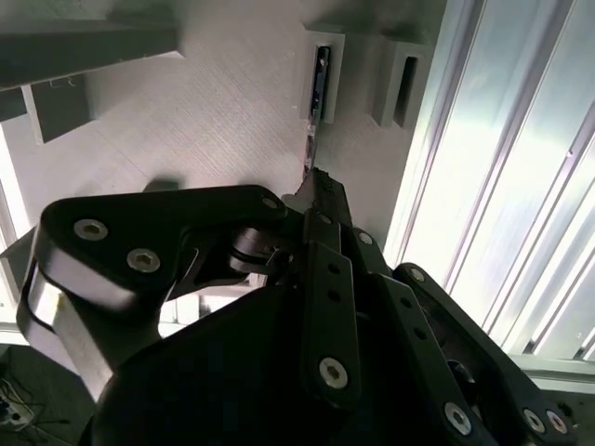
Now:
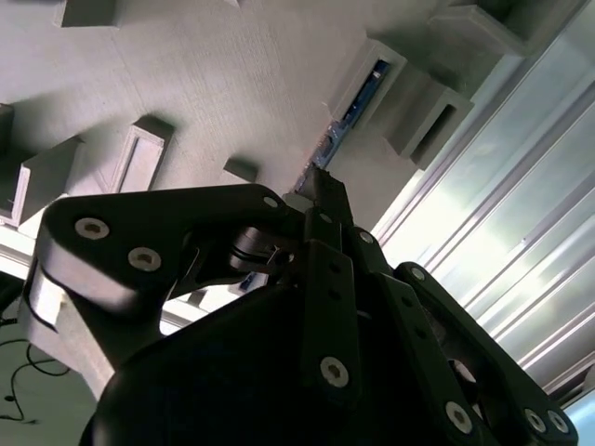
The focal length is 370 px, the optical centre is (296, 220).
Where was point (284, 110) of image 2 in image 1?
[262, 128]
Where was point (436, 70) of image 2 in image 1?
[388, 27]
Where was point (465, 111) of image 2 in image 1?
[428, 57]
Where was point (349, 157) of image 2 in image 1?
[341, 146]
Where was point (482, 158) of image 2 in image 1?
[480, 91]
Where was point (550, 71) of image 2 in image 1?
out of view
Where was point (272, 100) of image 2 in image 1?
[248, 124]
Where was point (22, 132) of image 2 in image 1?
hidden
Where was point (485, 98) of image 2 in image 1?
[455, 30]
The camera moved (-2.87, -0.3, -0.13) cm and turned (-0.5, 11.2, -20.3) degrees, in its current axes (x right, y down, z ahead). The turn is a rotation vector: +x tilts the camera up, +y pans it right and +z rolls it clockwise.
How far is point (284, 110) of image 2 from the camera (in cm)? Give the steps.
Same point in image 1: (262, 128)
Lens distortion: small
Corrected for the turn = (262, 128) rotated by (0.5, -11.2, 20.3) degrees = (225, 103)
Parallax in x = 225 - 284 = -59 px
Pixels from centre = 225 - 296 = -71 px
Depth = (focal length * move right - pixels from centre * move ahead) / parallax = (370 * (-2.87) - (-71) * (-0.13)) / (-59) = (-1061.9 - 9.23) / (-59) = -1071.13 / (-59) = 18.2 cm
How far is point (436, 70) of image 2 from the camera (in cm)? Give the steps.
Same point in image 1: (388, 27)
Lens distortion: small
Corrected for the turn = (388, 27) rotated by (0.5, -11.2, 20.3) degrees = (374, 61)
Parallax in x = 374 - 436 = -62 px
Pixels from centre = 374 - 296 = 78 px
Depth = (focal length * move right - pixels from centre * move ahead) / parallax = (370 * (-2.87) - 78 * (-0.13)) / (-62) = (-1061.9 - (-10.14)) / (-62) = -1051.76 / (-62) = 17.0 cm
